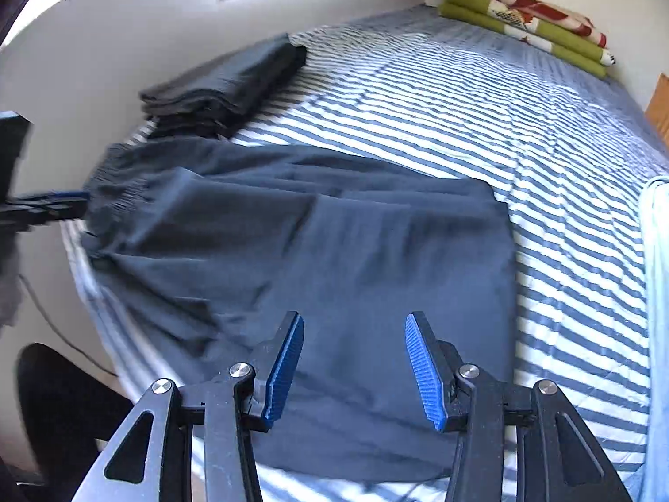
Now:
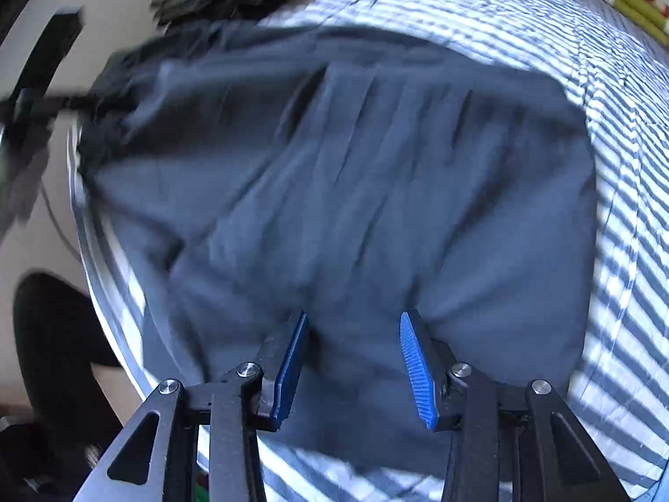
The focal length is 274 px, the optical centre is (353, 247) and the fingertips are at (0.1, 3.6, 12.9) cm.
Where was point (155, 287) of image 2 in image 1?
[191, 370]
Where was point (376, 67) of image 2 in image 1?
[348, 196]
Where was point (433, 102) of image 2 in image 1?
[391, 224]
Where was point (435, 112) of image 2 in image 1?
[390, 233]
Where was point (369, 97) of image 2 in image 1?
[343, 225]
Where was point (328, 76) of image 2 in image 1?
[311, 204]
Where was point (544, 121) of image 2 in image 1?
[472, 222]
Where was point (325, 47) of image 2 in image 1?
[304, 174]
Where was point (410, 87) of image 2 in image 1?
[374, 215]
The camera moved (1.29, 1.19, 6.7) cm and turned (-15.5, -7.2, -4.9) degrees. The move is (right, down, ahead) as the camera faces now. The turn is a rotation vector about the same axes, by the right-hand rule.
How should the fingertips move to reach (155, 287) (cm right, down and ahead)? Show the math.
Match in image 1: (191, 370)
Lens distortion: large, but it mostly cancels out here
Without the rotation = (191, 370) rotated by (15.5, 7.2, 4.9) degrees = (238, 273)
Disparity in x = 238 - 155 = 83 px
Pixels from centre = 238 - 353 = -115 px
Depth = (focal length × move right - pixels from centre × move ahead) / disparity = (274 × 1.29 - (-115) × 6.7) / 83 = (353.46 - (-770.5)) / 83 = 1123.96 / 83 = 13.5 cm
Right of the camera ≈ -12.2 cm
Down from the camera ≈ 2.5 cm
Offset = (right, down, depth) - fingertips = (-12.2, 2.5, 13.5) - (0.1, 3.6, 12.9) = (-12.3, -1.1, 0.6) cm
Between the fingers? no
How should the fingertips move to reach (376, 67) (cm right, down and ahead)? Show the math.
Match in image 1: (348, 196)
Lens distortion: too large to triangulate
Depth by eye ≈ 14.8 cm
Right of the camera ≈ 1.5 cm
Down from the camera ≈ -11.5 cm
Offset = (right, down, depth) - fingertips = (1.5, -11.5, 14.8) - (0.1, 3.6, 12.9) = (1.4, -15.1, 1.9) cm
Between the fingers? no
